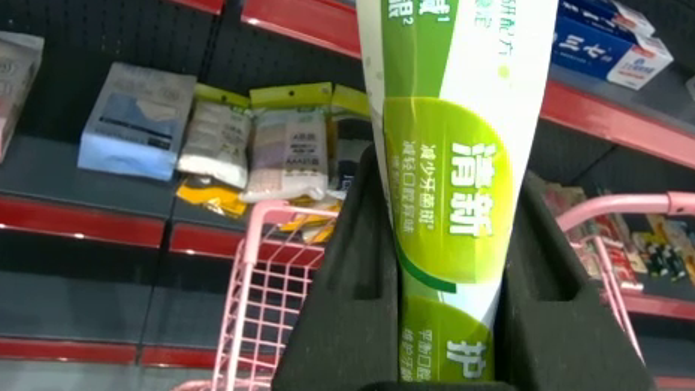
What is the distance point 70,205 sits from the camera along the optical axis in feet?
2.230

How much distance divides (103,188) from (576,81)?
0.621 meters

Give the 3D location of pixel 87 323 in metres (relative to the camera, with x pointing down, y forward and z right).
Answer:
(0.237, 0.979, -0.482)

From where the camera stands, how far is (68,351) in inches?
38.31

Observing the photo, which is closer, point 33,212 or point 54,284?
point 33,212

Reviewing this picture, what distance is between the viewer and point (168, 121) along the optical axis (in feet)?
2.452

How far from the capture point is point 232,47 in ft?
2.685

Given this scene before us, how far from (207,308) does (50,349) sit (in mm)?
271

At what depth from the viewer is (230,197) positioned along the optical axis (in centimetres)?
75.1

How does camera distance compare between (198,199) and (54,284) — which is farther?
(54,284)

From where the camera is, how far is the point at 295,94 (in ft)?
2.777

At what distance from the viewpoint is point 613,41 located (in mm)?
518

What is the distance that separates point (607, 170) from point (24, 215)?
3.450ft

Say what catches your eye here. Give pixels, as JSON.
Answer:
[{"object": "green-and-white toothpaste box", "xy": [449, 23]}]

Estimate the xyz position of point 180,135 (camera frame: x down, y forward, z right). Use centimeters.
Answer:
(-8.8, 74.0, -24.3)

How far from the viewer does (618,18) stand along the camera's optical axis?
559 millimetres

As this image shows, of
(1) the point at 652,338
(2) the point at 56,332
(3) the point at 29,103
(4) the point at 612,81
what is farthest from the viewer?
(1) the point at 652,338

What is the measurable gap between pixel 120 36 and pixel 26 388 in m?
0.678
